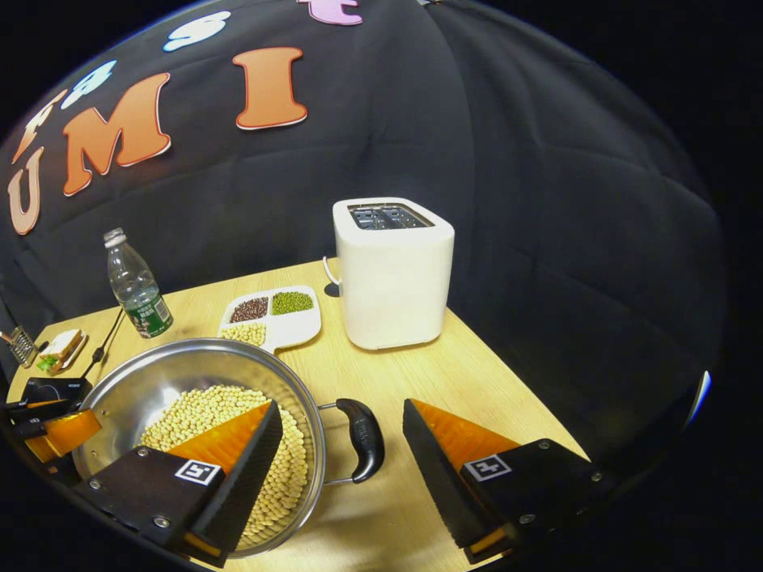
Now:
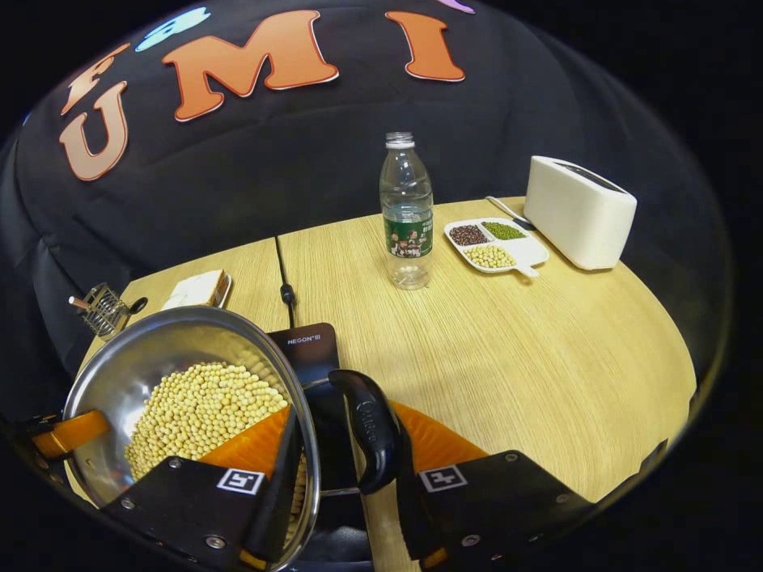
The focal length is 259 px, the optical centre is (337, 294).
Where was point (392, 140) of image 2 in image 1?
[109, 239]
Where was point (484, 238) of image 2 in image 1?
[263, 312]
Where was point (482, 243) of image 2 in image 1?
[253, 319]
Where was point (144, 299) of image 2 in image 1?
[47, 342]
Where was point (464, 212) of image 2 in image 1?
[280, 279]
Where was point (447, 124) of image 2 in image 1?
[281, 179]
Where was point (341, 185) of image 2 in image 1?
[177, 254]
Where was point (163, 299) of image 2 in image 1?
[55, 345]
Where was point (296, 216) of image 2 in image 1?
hidden
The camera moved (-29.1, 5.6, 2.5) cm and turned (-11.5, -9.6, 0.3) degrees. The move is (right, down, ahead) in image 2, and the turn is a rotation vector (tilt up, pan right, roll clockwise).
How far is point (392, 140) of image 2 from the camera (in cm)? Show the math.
In image 1: (109, 239)
Lens distortion: too large to triangulate
Depth by eye ≈ 21.0 cm
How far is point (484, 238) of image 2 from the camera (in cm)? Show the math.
In image 1: (263, 312)
Lens distortion: too large to triangulate
Depth by eye ≈ 36.6 cm
